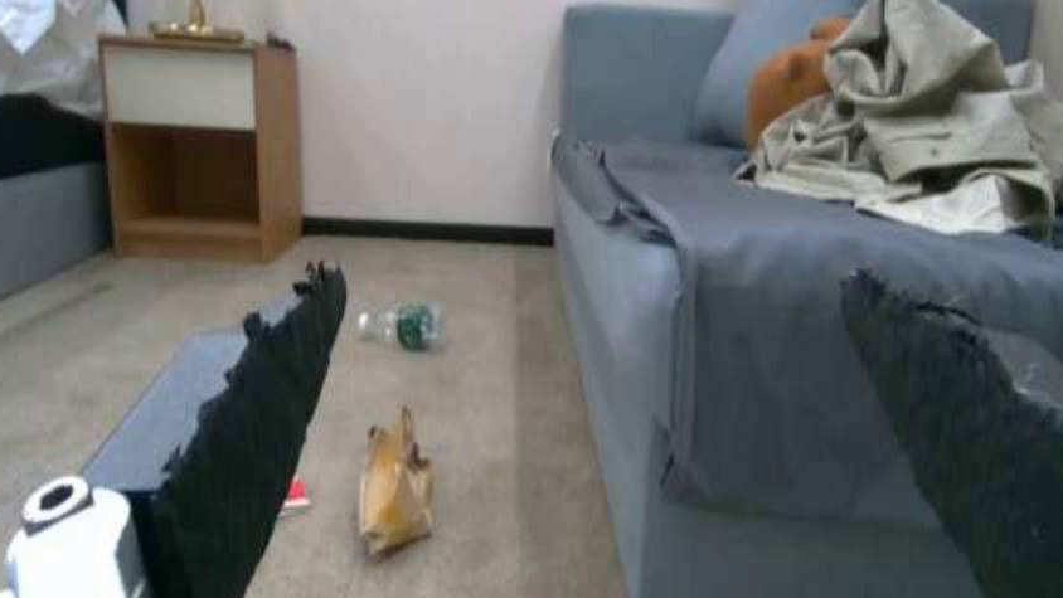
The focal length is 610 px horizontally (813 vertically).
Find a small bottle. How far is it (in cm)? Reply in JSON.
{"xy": [409, 326], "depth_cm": 121.2}
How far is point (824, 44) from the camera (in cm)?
97.4
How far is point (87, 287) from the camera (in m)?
1.418
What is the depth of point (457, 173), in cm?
201.2
